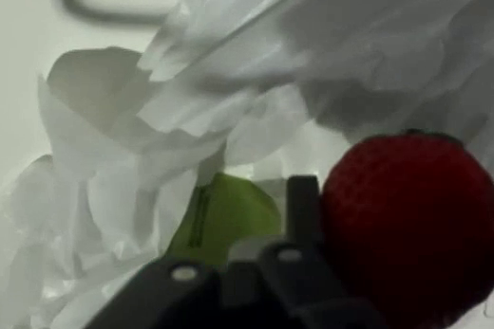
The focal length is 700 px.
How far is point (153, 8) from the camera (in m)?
0.20
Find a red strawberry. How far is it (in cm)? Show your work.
Pixel: (409, 192)
Endpoints: (353, 147), (474, 304)
Size in the image = sqrt((474 - 353)^2 + (304 - 147)^2) = 198 px
True size: about 4.4 cm
Distance from the camera = focal length * true size / size in the image = 700 * 4.4 / 198 = 15.6 cm
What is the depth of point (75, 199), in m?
0.18
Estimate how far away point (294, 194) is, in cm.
15.1
